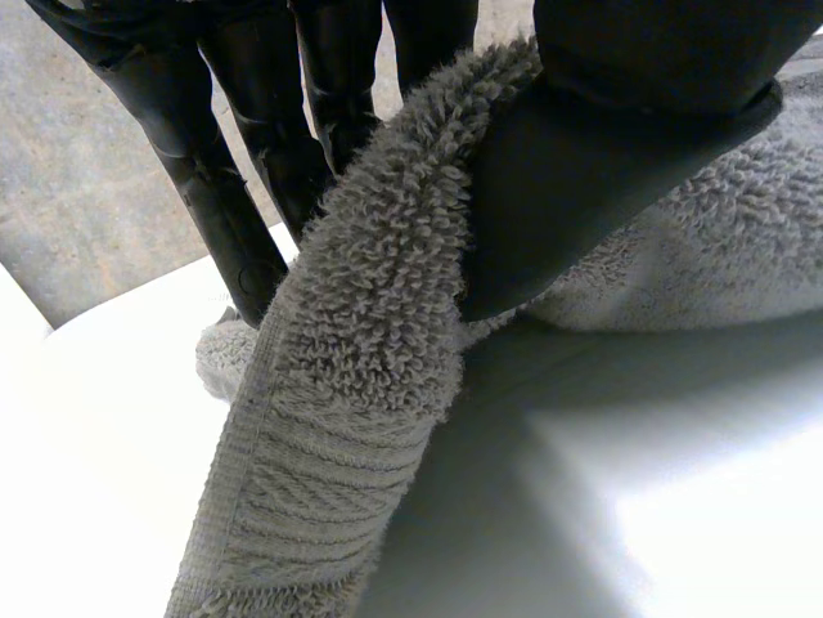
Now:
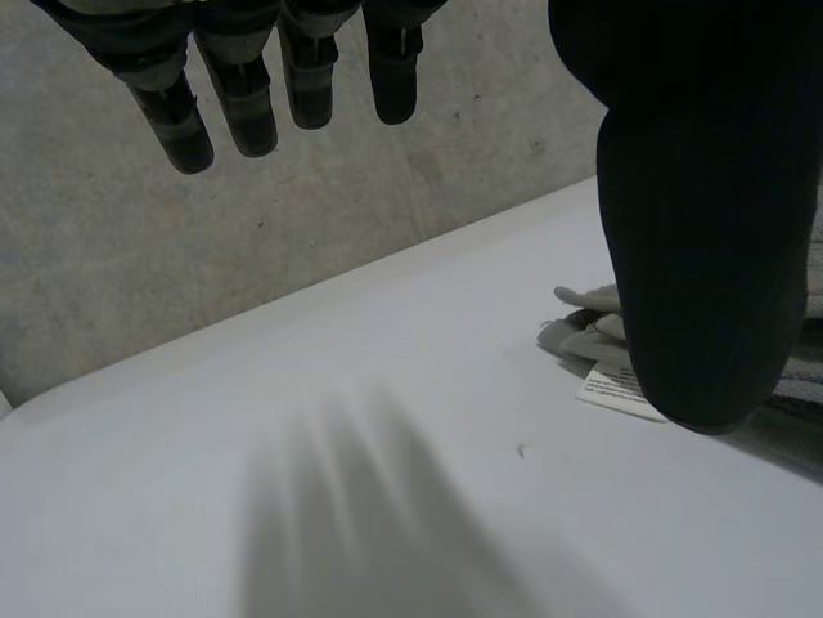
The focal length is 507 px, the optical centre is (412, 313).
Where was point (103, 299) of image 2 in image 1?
[126, 221]
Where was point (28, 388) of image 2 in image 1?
[65, 310]
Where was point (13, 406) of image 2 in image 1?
[54, 327]
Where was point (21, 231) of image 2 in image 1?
[38, 153]
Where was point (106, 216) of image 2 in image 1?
[119, 135]
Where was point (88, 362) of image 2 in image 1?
[118, 284]
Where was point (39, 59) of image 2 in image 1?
out of view
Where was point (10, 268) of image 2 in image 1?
[33, 192]
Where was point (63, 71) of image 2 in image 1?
out of view
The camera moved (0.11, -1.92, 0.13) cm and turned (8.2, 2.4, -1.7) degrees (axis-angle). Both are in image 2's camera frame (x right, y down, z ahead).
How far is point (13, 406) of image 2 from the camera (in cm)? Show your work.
In image 1: (54, 327)
Lens distortion: small
With the camera's turn undone = (54, 327) rotated by (-8.2, -2.4, 1.7) degrees = (15, 390)
Shift in y = 390 − 406 = -16 px
Pixels from centre = 390 − 313 = 77 px
Depth = (focal length × move down − pixels from centre × move ahead) / shift = (507 × (-1.92) − 77 × 0.13) / (-16) = (-973.44 − 10.01) / (-16) = -983.45 / (-16) = 61.5 cm
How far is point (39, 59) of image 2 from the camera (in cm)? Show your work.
In image 1: out of view, so can't triangulate
Depth ≈ 55.2 cm
